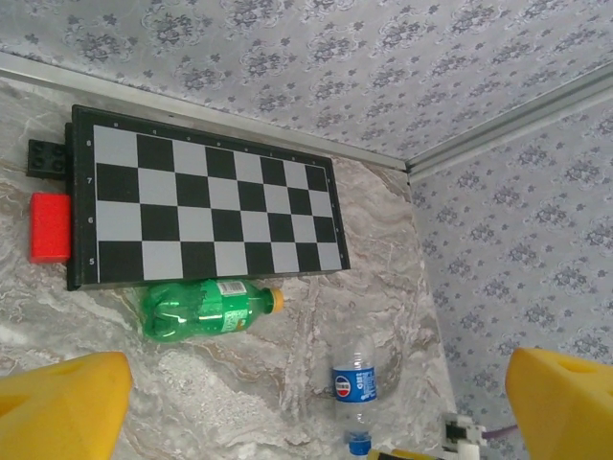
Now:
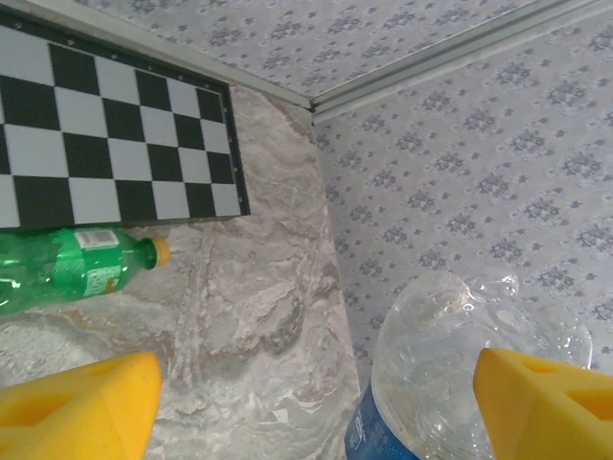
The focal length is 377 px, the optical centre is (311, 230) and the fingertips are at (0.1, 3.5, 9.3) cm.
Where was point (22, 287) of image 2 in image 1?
[184, 322]
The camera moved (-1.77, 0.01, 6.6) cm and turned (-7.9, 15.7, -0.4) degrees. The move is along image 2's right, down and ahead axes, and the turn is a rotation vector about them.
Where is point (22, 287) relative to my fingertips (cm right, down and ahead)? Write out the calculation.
Same point in image 1: (184, 322)
Lens distortion: small, but the point shifts too little to triangulate reliably
Estimated depth ≈ 26.5 cm
Right of the camera ≈ -20.6 cm
Down from the camera ≈ 4.0 cm
From the fingertips = (right, down, depth) − fingertips = (-20.6, 4.0, 26.5) − (0.1, 3.5, 9.3) = (-20.7, 0.5, 17.2) cm
Between the fingers? no
